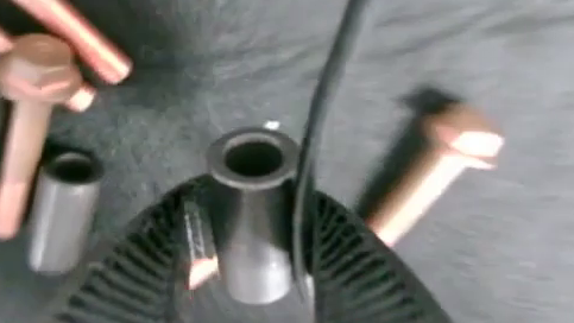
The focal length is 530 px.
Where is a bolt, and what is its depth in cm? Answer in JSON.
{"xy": [464, 141], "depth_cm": 15.8}
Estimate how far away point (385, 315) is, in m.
0.088
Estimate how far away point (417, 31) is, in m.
0.152
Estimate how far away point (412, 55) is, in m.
0.156
